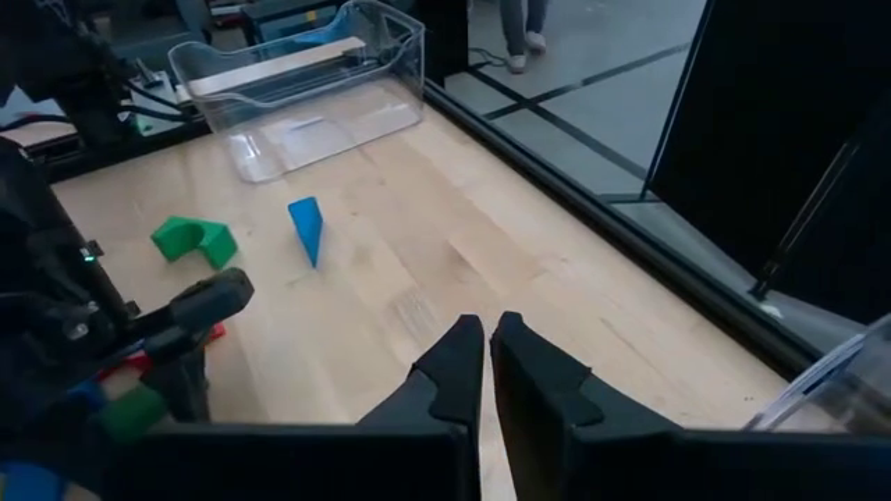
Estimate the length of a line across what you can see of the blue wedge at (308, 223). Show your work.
Actual span ≈ 5.2 cm
Edge pixels: (300, 199), (318, 253)
Apparent span = √((318 − 300)² + (253 − 199)²) = 57 px
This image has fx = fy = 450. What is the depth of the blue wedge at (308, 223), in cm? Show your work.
Distance = focal length × actual span / apparent span = 450 × 5.2 / 57 = 41.1 cm
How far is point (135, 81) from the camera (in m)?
0.62
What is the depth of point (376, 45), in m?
0.62
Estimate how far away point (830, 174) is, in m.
1.06
